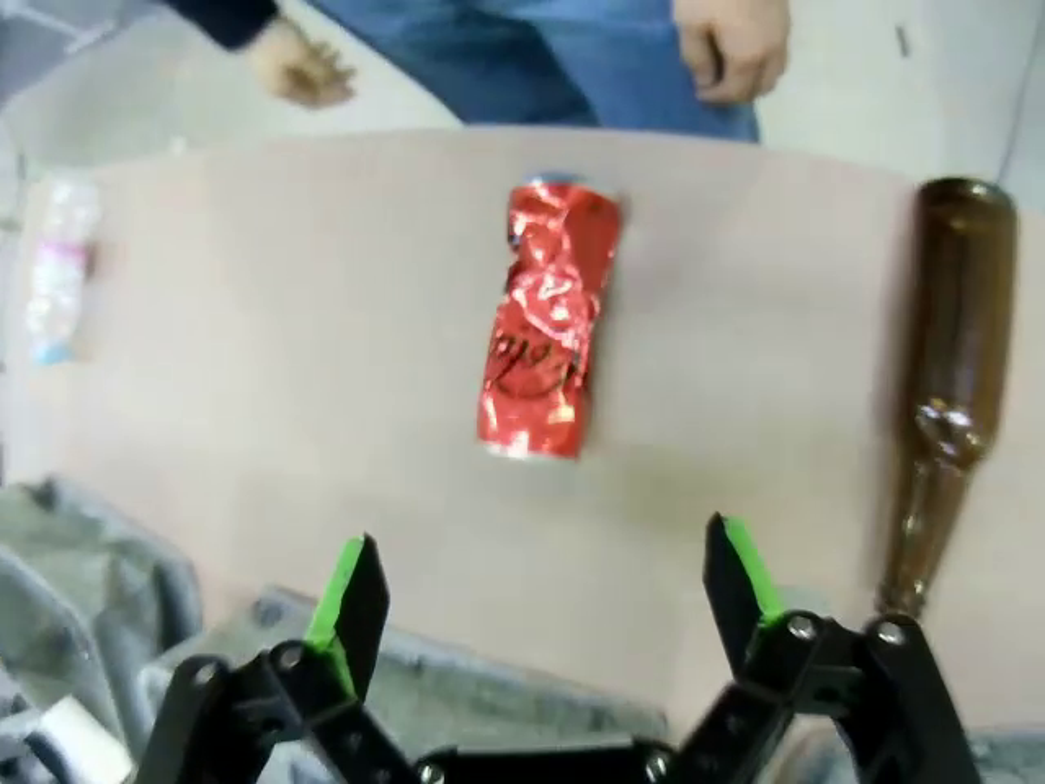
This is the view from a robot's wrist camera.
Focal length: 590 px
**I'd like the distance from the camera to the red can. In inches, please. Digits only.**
8.7

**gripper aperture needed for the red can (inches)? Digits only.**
1.5

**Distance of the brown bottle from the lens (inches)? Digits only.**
6.8

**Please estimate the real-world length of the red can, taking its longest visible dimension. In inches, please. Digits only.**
4.1

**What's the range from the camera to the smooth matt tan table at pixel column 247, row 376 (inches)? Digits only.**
13.0

